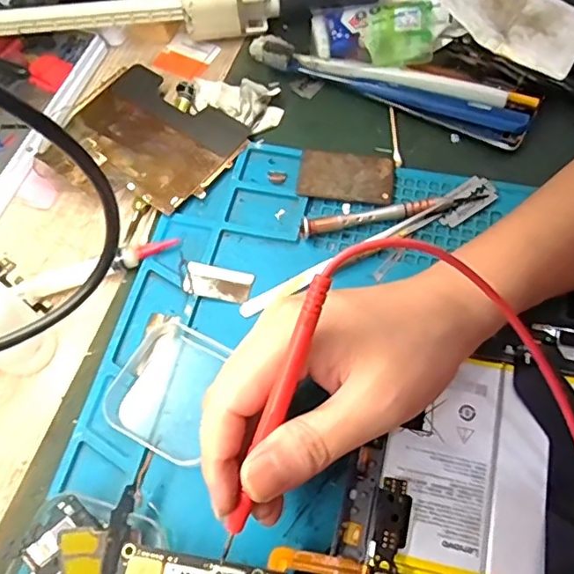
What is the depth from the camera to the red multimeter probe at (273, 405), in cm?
21.2
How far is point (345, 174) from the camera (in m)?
0.357
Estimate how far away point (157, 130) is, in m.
0.369
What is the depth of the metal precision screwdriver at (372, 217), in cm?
34.2
